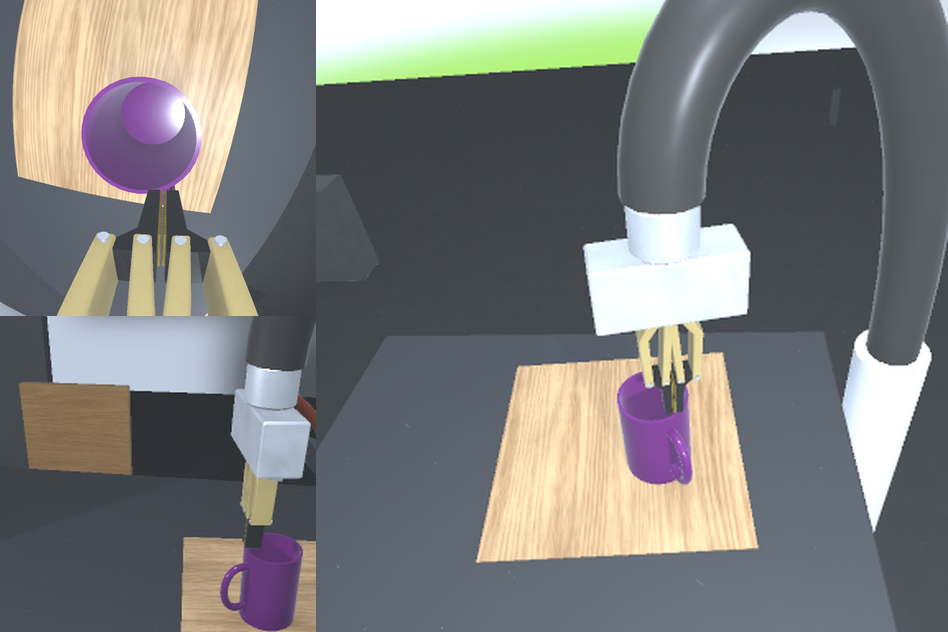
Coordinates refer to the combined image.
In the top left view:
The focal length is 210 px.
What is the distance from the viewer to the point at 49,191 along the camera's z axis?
266 millimetres

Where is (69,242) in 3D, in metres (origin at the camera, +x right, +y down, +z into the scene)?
(-0.146, 0.140, 0.301)

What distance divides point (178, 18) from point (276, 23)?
0.11 meters

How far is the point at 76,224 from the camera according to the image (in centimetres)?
28.5

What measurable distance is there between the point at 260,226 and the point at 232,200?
0.07m

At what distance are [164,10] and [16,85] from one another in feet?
0.66

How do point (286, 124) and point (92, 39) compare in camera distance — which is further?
point (286, 124)

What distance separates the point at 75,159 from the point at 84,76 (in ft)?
0.33

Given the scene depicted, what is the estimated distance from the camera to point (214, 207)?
0.26 m

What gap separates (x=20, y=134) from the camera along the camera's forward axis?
0.775 feet

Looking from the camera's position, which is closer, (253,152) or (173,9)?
(173,9)

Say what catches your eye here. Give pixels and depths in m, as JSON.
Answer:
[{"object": "mug", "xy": [141, 135], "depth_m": 0.224}]

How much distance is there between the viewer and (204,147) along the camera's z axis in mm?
229

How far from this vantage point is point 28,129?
9.17 inches

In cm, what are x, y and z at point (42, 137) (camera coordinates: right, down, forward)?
(-14.9, -2.6, 23.6)

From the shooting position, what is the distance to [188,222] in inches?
10.63

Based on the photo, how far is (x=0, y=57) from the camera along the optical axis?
19.9cm
